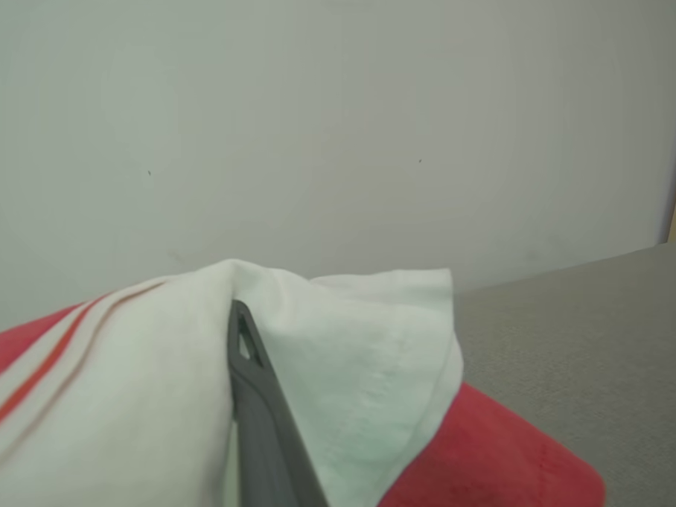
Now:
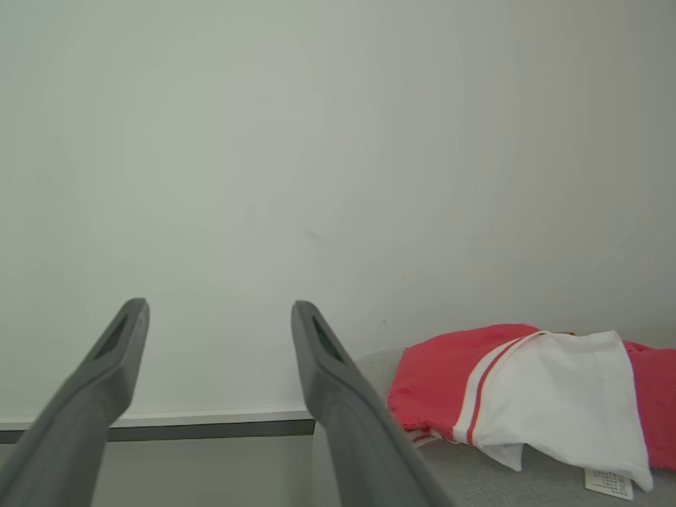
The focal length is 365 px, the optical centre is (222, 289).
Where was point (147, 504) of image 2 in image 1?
out of view
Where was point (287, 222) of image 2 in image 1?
[152, 244]
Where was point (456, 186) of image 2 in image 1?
[291, 199]
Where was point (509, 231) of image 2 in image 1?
[340, 233]
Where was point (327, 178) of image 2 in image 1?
[182, 201]
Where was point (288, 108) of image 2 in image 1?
[136, 141]
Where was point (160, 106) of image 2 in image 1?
[10, 144]
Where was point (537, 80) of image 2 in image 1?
[340, 109]
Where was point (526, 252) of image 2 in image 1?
[356, 248]
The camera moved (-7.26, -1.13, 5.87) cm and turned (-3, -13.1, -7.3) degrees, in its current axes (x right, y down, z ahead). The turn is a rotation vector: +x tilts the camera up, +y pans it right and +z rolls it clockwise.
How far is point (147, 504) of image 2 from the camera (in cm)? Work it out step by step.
Same point in image 1: out of view, so can't triangulate
Depth ≈ 67.4 cm
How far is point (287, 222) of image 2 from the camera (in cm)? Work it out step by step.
Same point in image 1: (152, 244)
Lens distortion: small
Without the rotation = (152, 244) rotated by (3, 13.1, 7.3) degrees = (243, 222)
Shift in x = 243 − 287 = -44 px
Pixels from centre = 243 − 222 = 21 px
Depth = (focal length × move right − pixels from centre × move ahead) ÷ shift = (365 × (-7.26) − 21 × 5.87) ÷ (-44) = (-2649.9 − 123.27) ÷ (-44) = -2773.17 ÷ (-44) = 63.0 cm
